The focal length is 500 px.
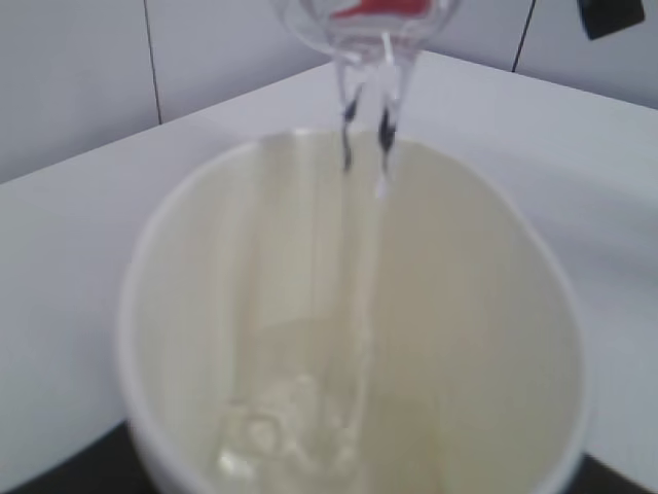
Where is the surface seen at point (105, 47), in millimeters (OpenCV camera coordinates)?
(-164, -134, 375)

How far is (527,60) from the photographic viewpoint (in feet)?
2.06

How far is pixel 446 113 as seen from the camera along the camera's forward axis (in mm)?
509

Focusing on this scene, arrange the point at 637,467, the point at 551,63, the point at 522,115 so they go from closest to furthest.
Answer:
the point at 637,467 < the point at 522,115 < the point at 551,63

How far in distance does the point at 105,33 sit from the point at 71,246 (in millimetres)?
172

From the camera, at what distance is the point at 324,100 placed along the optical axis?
513 mm

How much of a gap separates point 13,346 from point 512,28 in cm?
61.4

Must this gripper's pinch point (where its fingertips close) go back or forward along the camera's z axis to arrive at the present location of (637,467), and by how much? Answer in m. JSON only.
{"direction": "forward", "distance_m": 0.083}

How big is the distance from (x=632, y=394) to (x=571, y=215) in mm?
159

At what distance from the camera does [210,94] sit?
0.48 meters

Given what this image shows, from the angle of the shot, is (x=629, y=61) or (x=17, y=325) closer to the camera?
(x=17, y=325)

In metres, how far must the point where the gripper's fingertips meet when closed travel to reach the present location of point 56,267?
0.22

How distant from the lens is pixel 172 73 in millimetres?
433

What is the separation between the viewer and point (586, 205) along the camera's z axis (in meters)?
0.38

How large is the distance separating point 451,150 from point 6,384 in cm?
35.6

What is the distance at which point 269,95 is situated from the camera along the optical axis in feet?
1.68

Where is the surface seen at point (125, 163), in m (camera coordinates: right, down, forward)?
(-0.150, -0.049, 0.375)

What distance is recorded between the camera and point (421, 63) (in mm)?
648

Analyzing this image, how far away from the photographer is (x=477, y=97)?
0.56 metres

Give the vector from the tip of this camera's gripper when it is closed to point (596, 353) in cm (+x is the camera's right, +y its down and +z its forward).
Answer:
(13.1, 3.0, 13.3)

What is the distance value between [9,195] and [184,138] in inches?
5.28

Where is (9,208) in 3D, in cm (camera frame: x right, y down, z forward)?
(-19.8, -1.4, 31.6)

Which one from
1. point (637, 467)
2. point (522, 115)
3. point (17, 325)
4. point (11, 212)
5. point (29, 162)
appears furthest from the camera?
point (522, 115)

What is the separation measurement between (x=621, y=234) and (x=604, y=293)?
0.08m

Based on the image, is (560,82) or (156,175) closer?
(156,175)

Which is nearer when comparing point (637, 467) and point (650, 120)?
point (637, 467)

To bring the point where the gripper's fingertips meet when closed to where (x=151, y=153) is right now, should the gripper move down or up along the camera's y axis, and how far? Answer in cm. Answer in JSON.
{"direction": "up", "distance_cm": 9.0}
